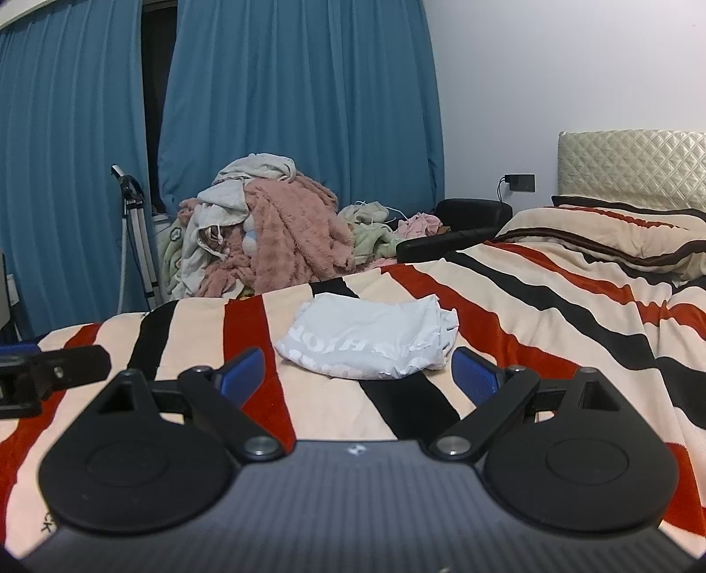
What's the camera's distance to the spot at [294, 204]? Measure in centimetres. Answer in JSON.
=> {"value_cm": 124.9}
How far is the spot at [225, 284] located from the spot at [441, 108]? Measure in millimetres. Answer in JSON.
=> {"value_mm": 1669}
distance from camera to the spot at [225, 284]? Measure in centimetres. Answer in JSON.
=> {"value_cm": 120.9}
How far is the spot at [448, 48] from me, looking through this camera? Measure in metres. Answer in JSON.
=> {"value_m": 1.648}
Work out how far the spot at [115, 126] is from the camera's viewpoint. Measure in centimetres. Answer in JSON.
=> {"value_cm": 121.8}
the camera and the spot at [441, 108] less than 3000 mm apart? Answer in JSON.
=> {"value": true}
